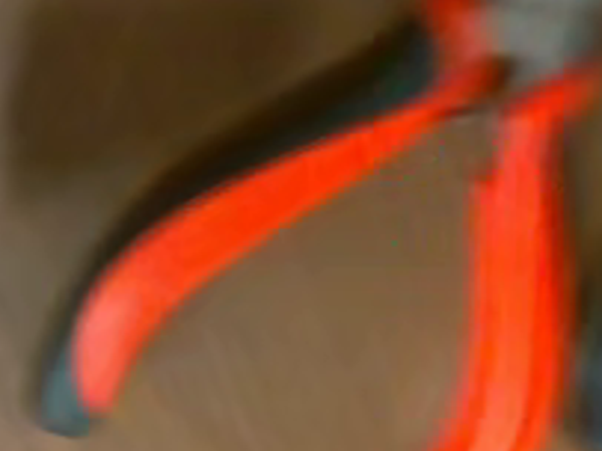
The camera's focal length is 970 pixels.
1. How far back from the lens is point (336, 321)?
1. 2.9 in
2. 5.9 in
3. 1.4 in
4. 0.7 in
2
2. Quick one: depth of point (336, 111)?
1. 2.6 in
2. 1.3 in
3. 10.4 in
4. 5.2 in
4
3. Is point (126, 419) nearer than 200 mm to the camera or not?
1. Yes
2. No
1
